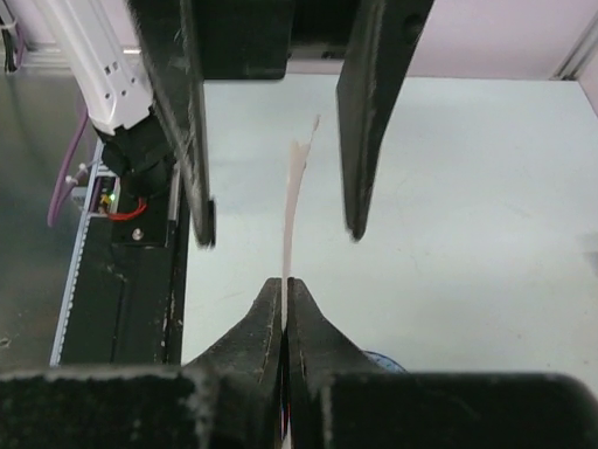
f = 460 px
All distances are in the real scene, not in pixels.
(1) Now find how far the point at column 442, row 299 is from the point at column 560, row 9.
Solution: 58.1 centimetres
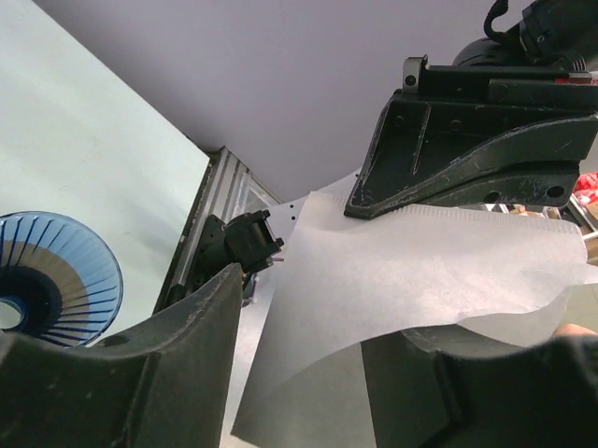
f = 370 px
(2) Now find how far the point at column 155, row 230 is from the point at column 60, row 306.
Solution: 30.2 centimetres
